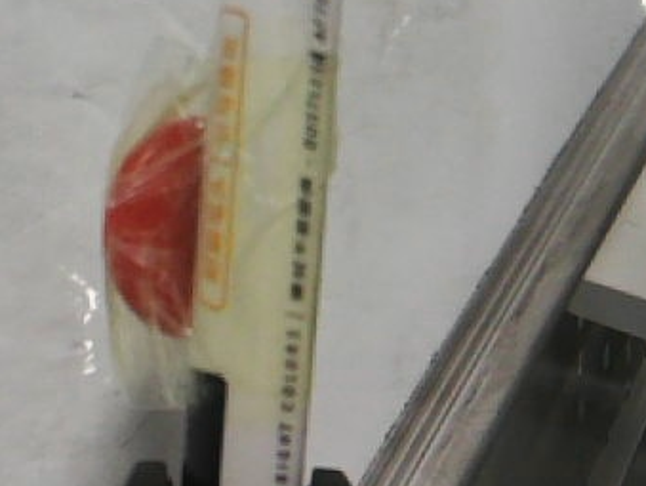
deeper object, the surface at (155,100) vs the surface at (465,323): The surface at (465,323).
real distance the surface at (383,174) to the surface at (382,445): 2.4 inches.
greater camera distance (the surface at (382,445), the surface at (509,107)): The surface at (509,107).
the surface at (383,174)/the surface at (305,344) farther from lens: The surface at (383,174).
